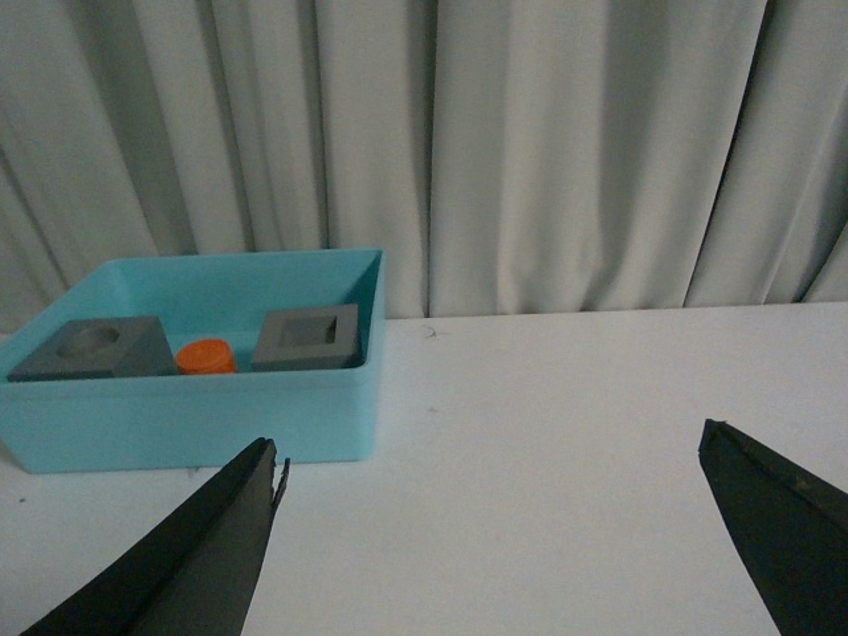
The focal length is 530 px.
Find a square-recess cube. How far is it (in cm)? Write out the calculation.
Pixel: (305, 338)
Edge pixels: (259, 340), (358, 336)
Size in pixels = √((358 − 259)² + (340 − 336)²) = 99 px
True size ≈ 8.8 cm
Distance from the camera = focal length × true size ÷ size in pixels = 530 × 8.8 ÷ 99 = 47.1 cm
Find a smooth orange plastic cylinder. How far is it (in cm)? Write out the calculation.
Pixel: (204, 357)
Edge pixels: (176, 358), (232, 355)
Size in pixels = √((232 − 176)² + (358 − 355)²) = 56 px
True size ≈ 4.7 cm
Distance from the camera = focal length × true size ÷ size in pixels = 530 × 4.7 ÷ 56 = 44.5 cm
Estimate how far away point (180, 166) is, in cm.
53.6
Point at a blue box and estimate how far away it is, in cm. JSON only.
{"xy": [43, 429], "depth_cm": 42.3}
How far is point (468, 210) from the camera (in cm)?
57.5
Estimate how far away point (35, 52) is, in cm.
48.5
